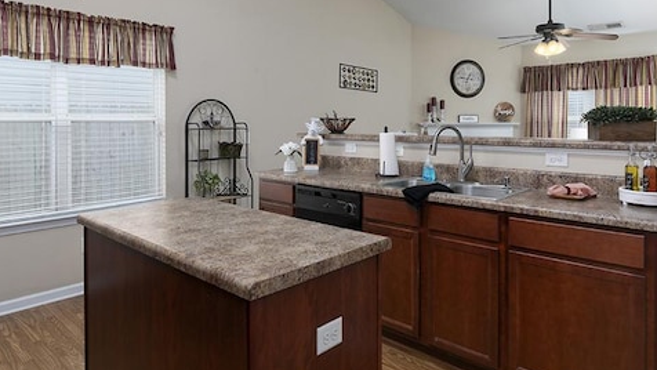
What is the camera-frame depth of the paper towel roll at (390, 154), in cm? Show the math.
Edge pixels: (389, 131), (389, 176)
Actual span across the line of sight ~ 30.3 cm
Span in pixels = 176 - 131 = 45 px
Focal length ~ 470 px
Distance from the camera = focal length * actual span / span in pixels = 470 * 30.3 / 45 = 316.5 cm
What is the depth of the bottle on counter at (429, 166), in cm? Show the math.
Edge pixels: (428, 153), (430, 182)
Actual span across the line of sight ~ 18.3 cm
Span in pixels = sqrt((430 - 428)**2 + (182 - 153)**2) = 29 px
Distance from the camera = focal length * actual span / span in pixels = 470 * 18.3 / 29 = 296.6 cm
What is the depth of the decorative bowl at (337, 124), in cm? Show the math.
Edge pixels: (319, 118), (354, 121)
Actual span across the line of sight ~ 27.7 cm
Span in pixels = sqrt((354 - 319)**2 + (121 - 118)**2) = 35 px
Distance from the camera = focal length * actual span / span in pixels = 470 * 27.7 / 35 = 372.0 cm
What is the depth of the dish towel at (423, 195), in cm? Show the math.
Edge pixels: (404, 199), (450, 187)
Actual span across the line of sight ~ 25.0 cm
Span in pixels = sqrt((450 - 404)**2 + (199 - 187)**2) = 48 px
Distance from the camera = focal length * actual span / span in pixels = 470 * 25.0 / 48 = 244.8 cm
